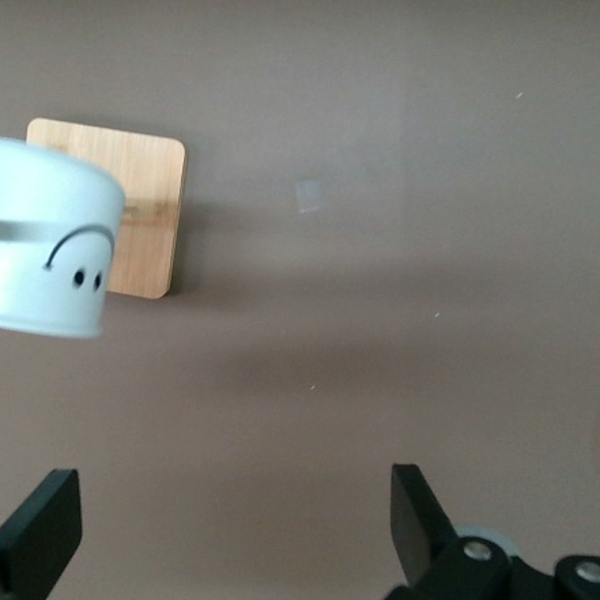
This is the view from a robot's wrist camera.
Which way is the mug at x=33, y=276 from the hand, and how far along each of the hand's axes? Answer in inches. Roughly is fine. Answer: left: 4, up: 2, forward: 4
